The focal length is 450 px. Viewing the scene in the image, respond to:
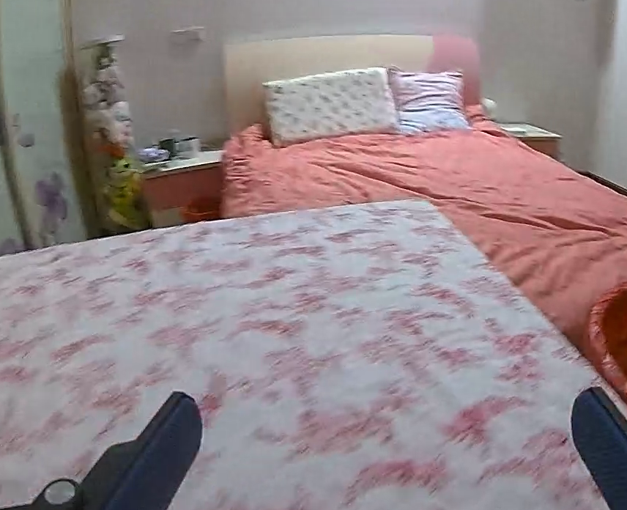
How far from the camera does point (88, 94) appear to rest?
2.020m

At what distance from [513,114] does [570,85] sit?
548 millimetres

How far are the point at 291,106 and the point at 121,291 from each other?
187.6cm

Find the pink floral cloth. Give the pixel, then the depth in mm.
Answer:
[172,353], 373 mm

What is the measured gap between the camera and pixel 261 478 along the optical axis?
251mm

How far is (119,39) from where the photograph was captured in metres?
2.015

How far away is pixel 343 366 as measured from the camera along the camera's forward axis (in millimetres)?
341

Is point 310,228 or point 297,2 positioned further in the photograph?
point 297,2

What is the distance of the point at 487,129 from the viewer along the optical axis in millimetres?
2235

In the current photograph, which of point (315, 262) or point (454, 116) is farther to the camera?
point (454, 116)

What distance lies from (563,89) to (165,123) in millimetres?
2596

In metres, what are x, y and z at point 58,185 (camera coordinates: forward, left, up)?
(1.935, 1.262, 0.345)

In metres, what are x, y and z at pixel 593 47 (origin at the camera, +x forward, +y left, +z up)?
(2.543, -1.942, 1.546)

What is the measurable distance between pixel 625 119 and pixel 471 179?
1913 mm

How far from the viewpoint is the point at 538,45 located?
8.186 feet

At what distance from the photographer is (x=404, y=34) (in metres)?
2.318

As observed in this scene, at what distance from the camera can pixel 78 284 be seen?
0.502 m

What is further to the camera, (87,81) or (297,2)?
(297,2)
